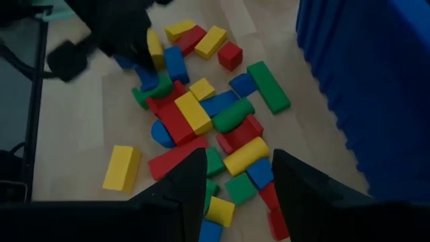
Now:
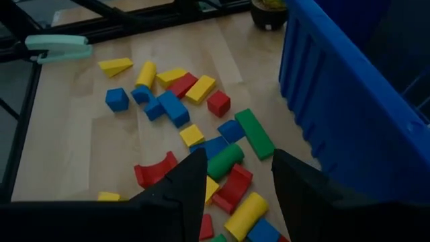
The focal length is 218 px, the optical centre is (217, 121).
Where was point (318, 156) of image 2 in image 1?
[334, 109]
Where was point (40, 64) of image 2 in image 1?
[46, 22]
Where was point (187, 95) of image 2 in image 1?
[197, 48]
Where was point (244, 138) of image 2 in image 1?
[257, 91]
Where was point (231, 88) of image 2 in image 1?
[243, 39]
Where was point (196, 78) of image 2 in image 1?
[205, 31]
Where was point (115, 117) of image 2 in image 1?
[124, 73]
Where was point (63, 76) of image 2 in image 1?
[70, 33]
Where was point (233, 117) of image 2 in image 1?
[245, 70]
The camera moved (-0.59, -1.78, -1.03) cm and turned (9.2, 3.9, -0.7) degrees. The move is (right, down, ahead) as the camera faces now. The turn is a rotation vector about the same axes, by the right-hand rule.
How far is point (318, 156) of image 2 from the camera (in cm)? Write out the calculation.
Match in image 1: (334, 109)
Lens distortion: small
Corrected for the turn = (334, 109) rotated by (-9.2, -3.9, 0.7) degrees = (316, 145)
Parallax in y = 145 − 156 = -11 px
Pixels from centre = 145 − 121 = 24 px
Depth = (focal length × move down − pixels from centre × move ahead) ÷ parallax = (218 × (-1.78) − 24 × (-1.03)) ÷ (-11) = (-388.04 − (-24.72)) ÷ (-11) = -363.32 ÷ (-11) = 33.0 cm
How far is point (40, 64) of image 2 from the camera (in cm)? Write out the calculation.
Match in image 1: (46, 22)
Lens distortion: small
Corrected for the turn = (46, 22) rotated by (-9.2, -3.9, 0.7) degrees = (33, 55)
Parallax in y = 55 − 64 = -9 px, too small to triangulate
Depth by eye ≈ 48.8 cm
